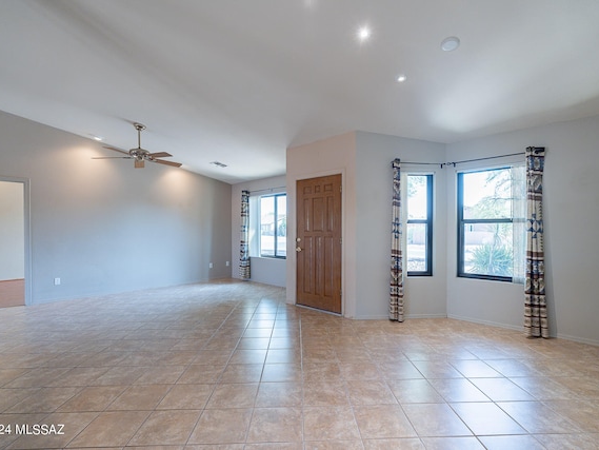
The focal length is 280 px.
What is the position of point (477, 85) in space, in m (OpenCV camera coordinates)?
(1.78, -1.39, 2.76)

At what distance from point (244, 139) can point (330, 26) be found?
2.70 m

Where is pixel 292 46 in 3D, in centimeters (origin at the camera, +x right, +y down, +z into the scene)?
(-6, -155, 247)

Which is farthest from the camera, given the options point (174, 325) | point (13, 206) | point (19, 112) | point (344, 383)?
point (13, 206)

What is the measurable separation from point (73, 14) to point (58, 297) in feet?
15.7

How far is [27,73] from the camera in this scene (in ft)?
11.6

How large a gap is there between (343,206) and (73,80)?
3.78 m

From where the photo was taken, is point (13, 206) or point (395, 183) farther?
point (13, 206)

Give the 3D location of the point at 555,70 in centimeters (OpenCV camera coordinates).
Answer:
(230, -139, 246)

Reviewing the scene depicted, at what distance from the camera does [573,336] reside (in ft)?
10.5

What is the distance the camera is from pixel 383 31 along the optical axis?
2207mm

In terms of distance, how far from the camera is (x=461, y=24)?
6.84 ft

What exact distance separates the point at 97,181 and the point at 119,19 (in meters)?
4.17

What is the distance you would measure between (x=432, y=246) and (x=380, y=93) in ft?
7.67

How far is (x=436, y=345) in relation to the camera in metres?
3.11

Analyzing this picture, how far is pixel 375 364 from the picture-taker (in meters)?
2.69

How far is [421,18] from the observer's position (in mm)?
2065

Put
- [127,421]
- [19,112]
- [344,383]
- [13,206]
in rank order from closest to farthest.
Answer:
[127,421] < [344,383] < [19,112] < [13,206]

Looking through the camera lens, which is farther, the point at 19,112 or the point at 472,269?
the point at 19,112

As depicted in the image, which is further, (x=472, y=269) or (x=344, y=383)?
(x=472, y=269)

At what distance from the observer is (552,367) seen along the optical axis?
8.45 ft

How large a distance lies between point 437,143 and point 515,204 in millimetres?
1347

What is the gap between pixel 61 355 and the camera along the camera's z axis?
2972mm
